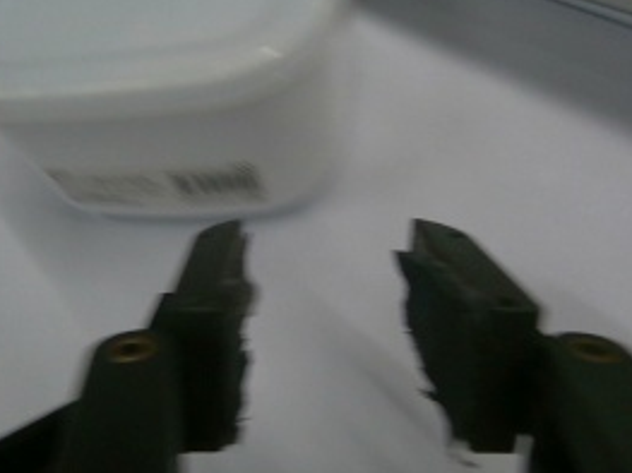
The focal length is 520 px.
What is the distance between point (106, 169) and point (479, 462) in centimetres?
13.0

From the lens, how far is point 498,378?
0.249ft

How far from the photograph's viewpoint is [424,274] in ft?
0.30

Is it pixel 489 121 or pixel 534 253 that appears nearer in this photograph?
pixel 534 253

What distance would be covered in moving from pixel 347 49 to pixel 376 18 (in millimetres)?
21

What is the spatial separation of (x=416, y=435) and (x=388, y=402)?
11 millimetres

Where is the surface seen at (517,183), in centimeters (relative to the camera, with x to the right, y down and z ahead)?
(6.1, -1.6, 16.3)

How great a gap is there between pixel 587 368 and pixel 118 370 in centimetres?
6.0

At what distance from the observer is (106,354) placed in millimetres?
69

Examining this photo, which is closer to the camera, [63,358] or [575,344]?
[575,344]

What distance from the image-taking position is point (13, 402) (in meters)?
0.15

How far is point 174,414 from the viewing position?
0.06 m

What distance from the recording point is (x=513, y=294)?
7.7 centimetres

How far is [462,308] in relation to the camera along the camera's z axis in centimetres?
7.7

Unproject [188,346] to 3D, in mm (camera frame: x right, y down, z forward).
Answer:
(-19, 16, 75)

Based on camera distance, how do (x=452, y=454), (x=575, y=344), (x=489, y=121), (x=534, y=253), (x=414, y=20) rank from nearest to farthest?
1. (x=575, y=344)
2. (x=452, y=454)
3. (x=534, y=253)
4. (x=489, y=121)
5. (x=414, y=20)

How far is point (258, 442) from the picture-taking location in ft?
0.44

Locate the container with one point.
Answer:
[147, 63]
